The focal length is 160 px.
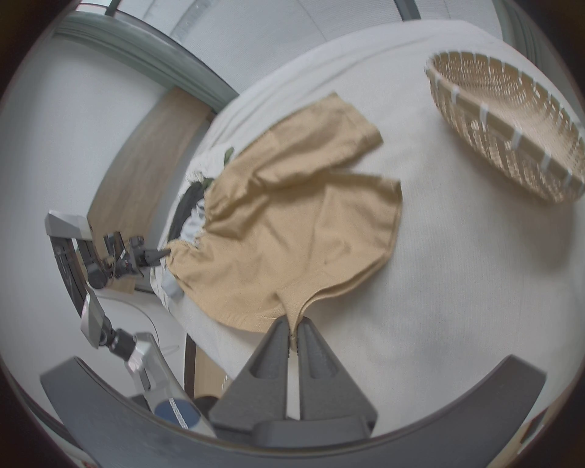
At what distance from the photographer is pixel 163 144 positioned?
79.0 cm

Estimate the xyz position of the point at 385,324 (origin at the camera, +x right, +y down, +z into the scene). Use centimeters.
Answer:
(9.5, 9.0, 13.2)

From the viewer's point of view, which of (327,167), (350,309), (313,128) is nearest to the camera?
(350,309)

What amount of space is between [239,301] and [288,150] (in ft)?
0.832

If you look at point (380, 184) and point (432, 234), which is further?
point (380, 184)

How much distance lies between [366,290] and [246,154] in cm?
38.7

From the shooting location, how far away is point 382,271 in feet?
0.495

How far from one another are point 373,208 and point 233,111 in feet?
3.377

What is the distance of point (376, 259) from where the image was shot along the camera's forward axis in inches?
5.52

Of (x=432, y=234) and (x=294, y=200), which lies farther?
(x=294, y=200)

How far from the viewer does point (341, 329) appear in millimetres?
157

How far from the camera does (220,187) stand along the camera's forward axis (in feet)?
1.127

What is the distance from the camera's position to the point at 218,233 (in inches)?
12.33

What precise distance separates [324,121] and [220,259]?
0.312 metres

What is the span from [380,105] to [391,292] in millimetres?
303

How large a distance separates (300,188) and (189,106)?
4.633ft

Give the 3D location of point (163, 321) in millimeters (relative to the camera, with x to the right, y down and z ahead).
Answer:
(-907, 614, 836)

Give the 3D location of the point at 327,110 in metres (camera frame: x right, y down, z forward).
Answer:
(0.070, -0.245, 0.259)

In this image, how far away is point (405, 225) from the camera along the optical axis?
0.485ft

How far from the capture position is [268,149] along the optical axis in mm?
326

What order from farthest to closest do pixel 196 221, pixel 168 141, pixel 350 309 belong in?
1. pixel 168 141
2. pixel 196 221
3. pixel 350 309

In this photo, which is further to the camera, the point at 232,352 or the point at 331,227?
the point at 232,352

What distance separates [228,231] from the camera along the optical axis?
0.294m
